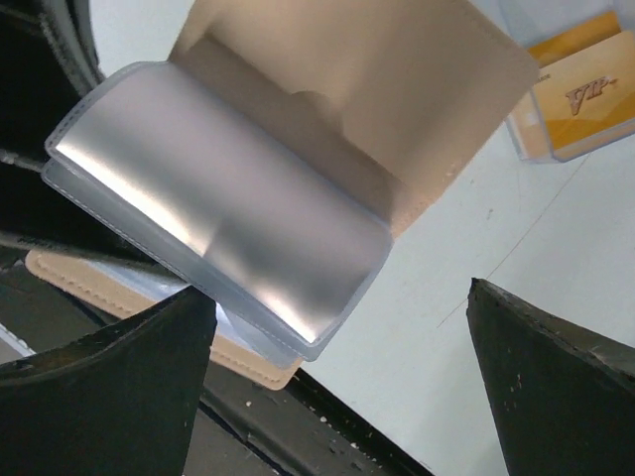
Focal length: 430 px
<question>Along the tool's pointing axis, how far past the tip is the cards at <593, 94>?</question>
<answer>6.7 inches</answer>
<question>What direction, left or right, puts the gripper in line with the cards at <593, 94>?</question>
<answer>Right</answer>
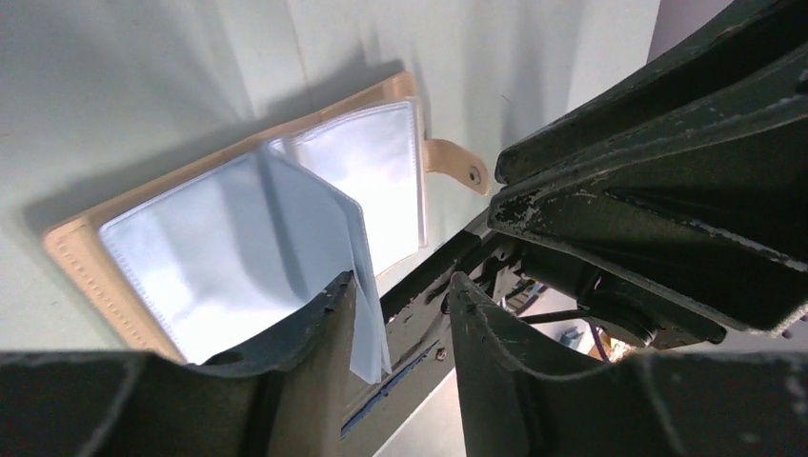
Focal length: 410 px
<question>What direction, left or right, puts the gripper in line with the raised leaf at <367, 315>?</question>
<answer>Left</answer>
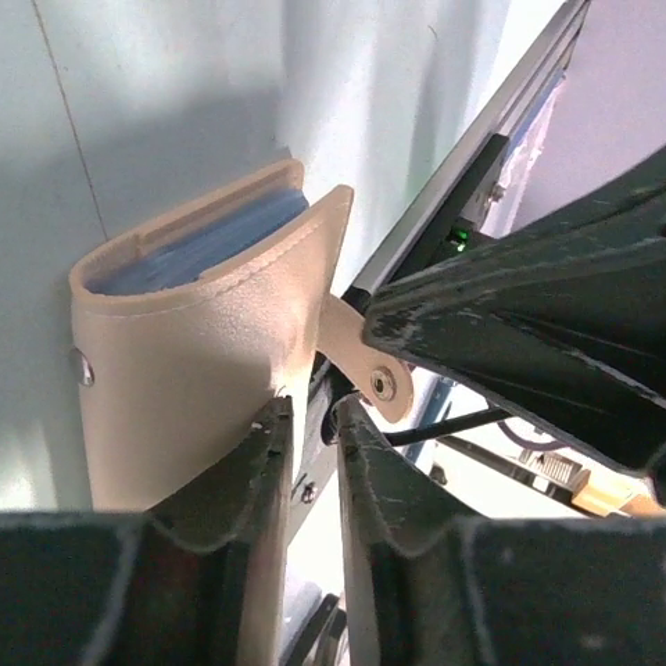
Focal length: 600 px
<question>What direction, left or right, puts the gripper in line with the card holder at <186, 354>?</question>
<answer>Left</answer>
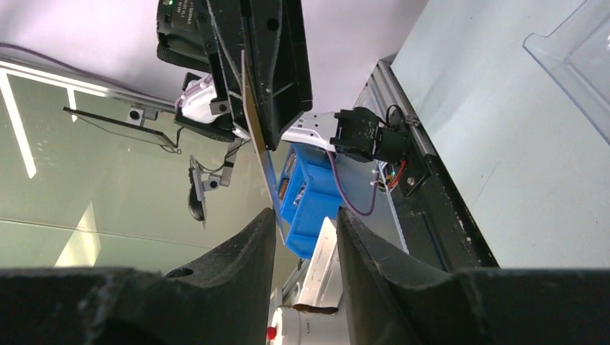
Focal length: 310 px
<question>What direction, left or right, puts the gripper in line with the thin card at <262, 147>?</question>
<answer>Left</answer>
